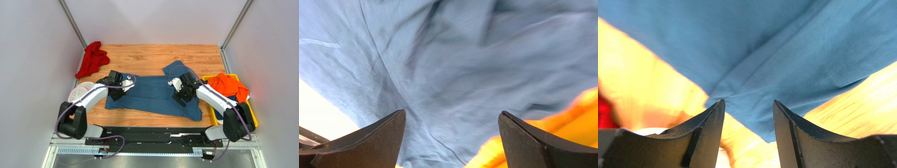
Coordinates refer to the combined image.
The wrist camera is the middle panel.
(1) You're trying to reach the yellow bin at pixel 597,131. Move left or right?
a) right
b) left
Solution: a
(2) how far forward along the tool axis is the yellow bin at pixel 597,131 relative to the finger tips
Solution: 1.1cm.
